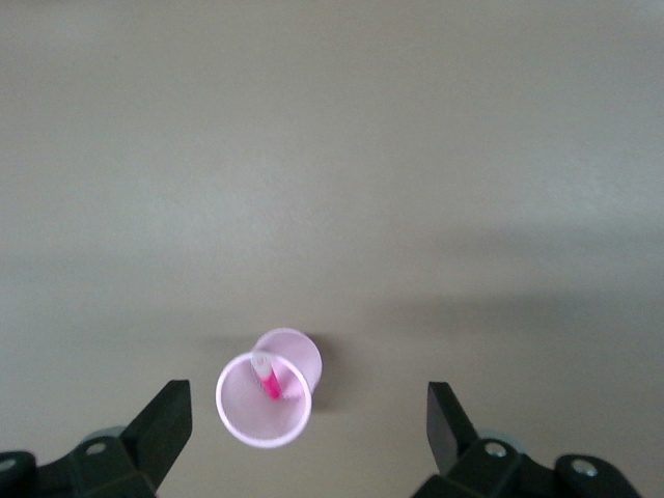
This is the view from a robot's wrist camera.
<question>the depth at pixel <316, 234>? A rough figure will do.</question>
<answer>approx. 449 millimetres</answer>
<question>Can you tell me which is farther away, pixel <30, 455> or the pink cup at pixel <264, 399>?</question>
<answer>the pink cup at pixel <264, 399></answer>
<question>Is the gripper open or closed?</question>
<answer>Open</answer>
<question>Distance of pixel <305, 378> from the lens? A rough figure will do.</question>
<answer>approx. 372 millimetres</answer>
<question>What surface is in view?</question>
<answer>A plain, smooth beige-grey surface</answer>
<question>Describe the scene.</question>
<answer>A pale pink-purple cup sits on a plain beige-grey surface, with a small white and bright pink object inside it. Two black gripper fingers reach in from the bottom corners, one on either side of the cup. The rest of the surface is empty apart from soft shadows and reflections.</answer>
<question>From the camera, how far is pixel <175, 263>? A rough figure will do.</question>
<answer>approx. 469 millimetres</answer>
